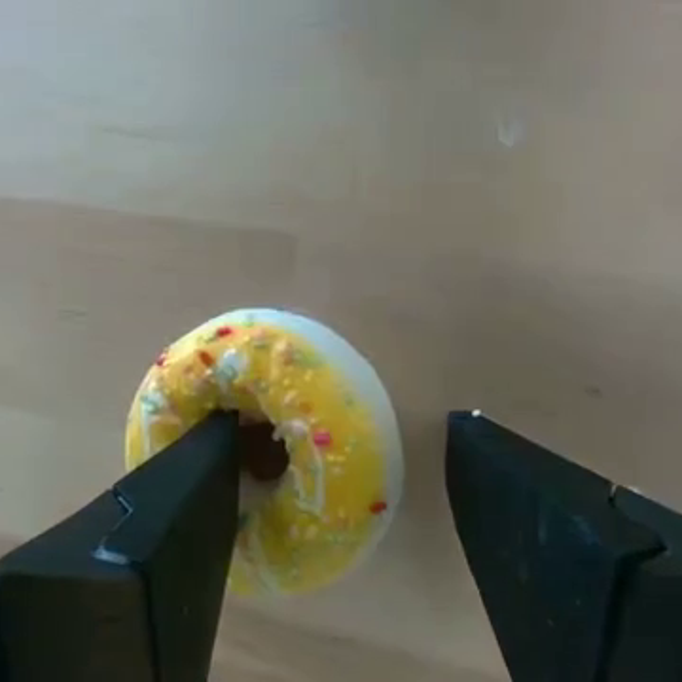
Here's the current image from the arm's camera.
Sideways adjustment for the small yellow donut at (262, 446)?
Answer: Left 0.6in.
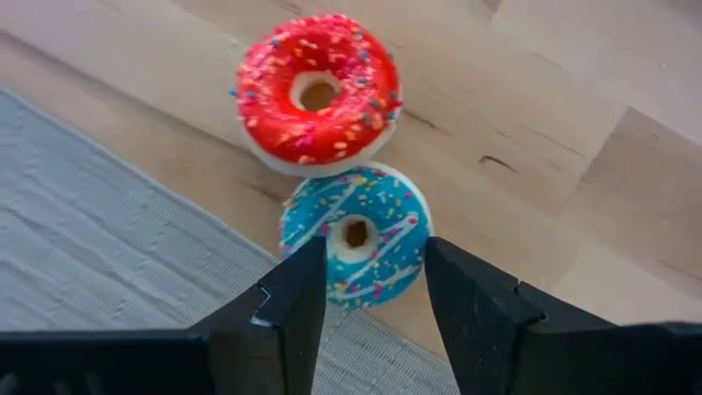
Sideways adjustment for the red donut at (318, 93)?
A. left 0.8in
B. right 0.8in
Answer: A
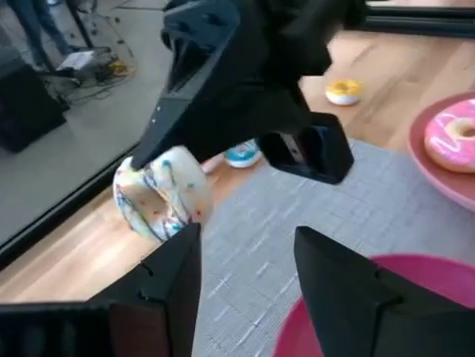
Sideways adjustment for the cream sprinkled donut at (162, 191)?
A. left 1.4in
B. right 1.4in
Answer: A
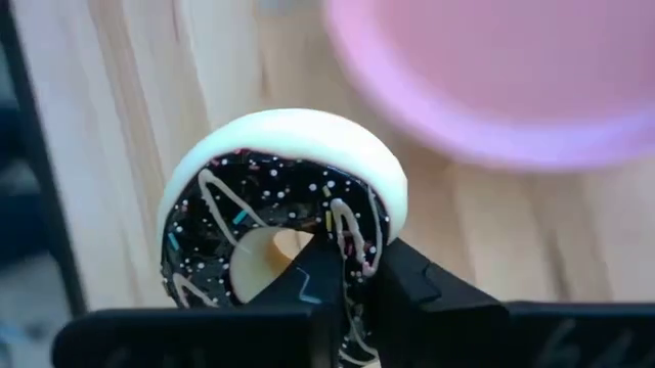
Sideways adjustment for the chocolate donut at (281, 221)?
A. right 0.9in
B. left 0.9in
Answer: B
